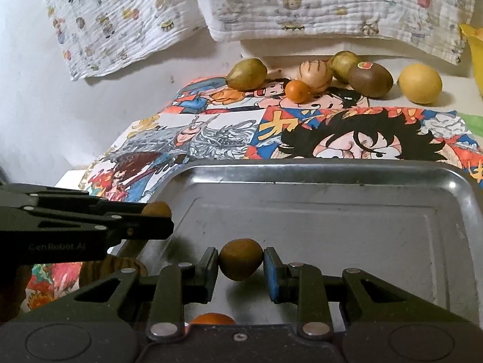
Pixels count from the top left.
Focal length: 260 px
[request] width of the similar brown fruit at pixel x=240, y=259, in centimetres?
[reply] 2.6cm
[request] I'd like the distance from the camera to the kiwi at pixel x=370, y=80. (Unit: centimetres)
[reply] 28.7cm
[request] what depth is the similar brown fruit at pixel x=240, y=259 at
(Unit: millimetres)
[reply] 139mm
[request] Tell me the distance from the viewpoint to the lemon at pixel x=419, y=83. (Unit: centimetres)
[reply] 24.9cm
